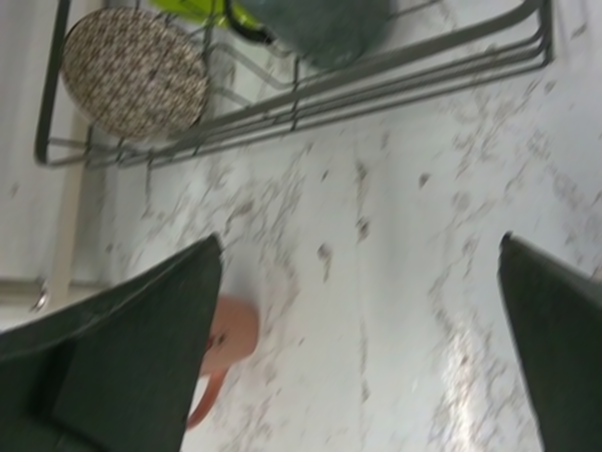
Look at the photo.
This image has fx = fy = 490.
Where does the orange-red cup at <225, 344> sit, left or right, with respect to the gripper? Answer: left
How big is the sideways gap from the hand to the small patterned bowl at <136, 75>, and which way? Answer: left by 0.208 meters
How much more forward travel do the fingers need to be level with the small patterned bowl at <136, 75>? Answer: 0.288 meters
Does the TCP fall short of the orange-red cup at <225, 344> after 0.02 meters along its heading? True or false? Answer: true
